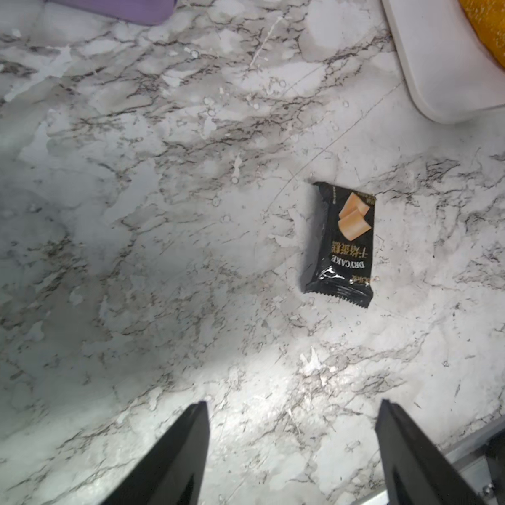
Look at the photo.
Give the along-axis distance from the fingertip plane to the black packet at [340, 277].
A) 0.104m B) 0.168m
A
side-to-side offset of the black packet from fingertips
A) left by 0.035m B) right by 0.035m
B
